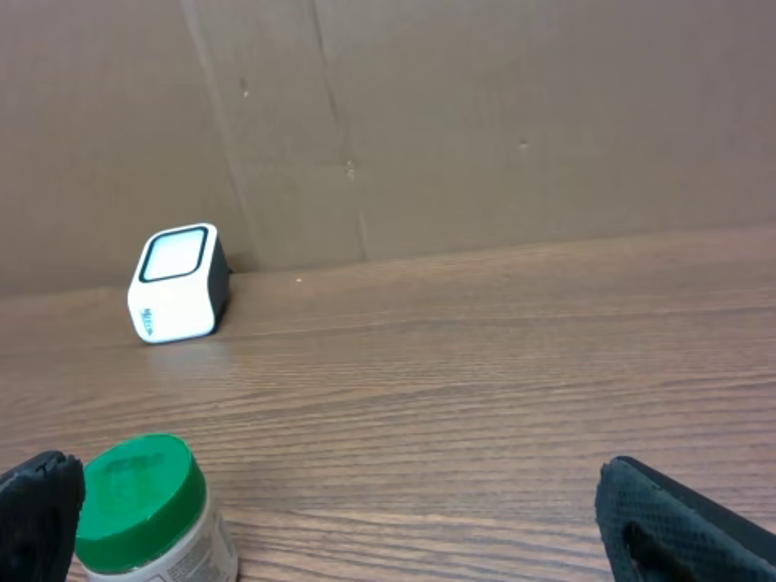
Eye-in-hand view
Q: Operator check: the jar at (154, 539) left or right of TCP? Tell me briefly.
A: To line up with the jar at (154, 539), the gripper must shift left.
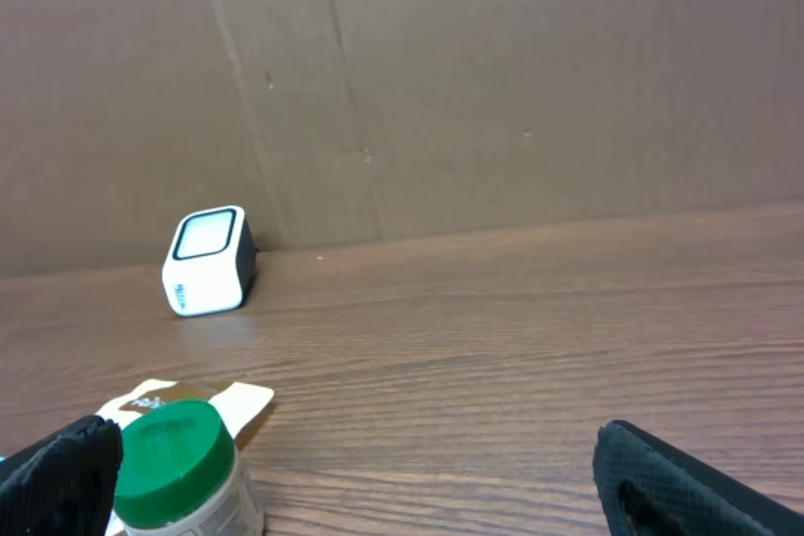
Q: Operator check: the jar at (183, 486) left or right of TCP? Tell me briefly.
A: To line up with the jar at (183, 486), the gripper must shift left.
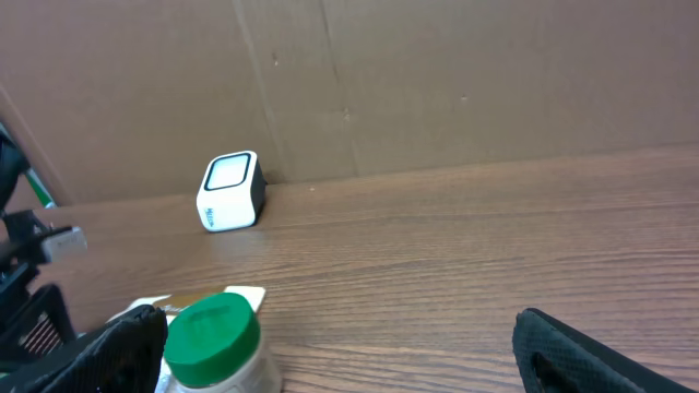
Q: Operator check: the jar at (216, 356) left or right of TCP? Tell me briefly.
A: To line up with the jar at (216, 356), the gripper must shift left.
